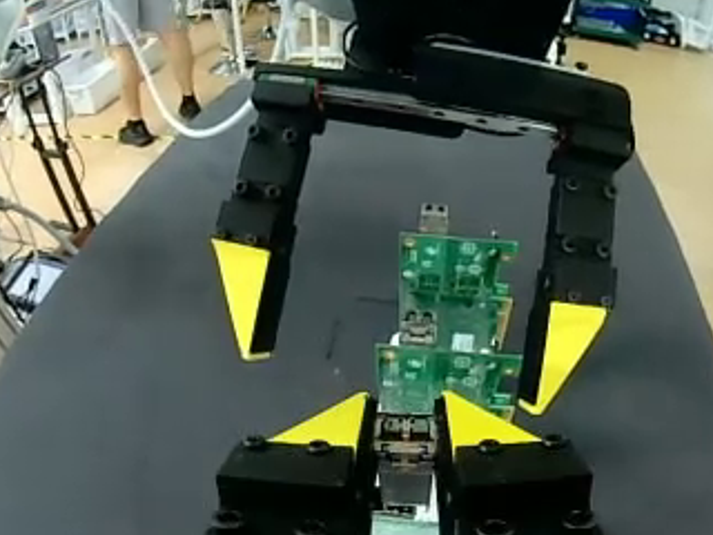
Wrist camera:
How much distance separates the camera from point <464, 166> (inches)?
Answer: Roughly 22.0 inches.
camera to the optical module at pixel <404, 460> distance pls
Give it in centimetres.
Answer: It's roughly 11.0 centimetres from the lens.
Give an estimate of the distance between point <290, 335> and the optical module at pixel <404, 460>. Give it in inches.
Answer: ~11.6 inches
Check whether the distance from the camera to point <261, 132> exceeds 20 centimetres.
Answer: No.
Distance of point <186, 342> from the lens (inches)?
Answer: The depth is 15.7 inches.
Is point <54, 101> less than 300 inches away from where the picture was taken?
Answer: Yes.
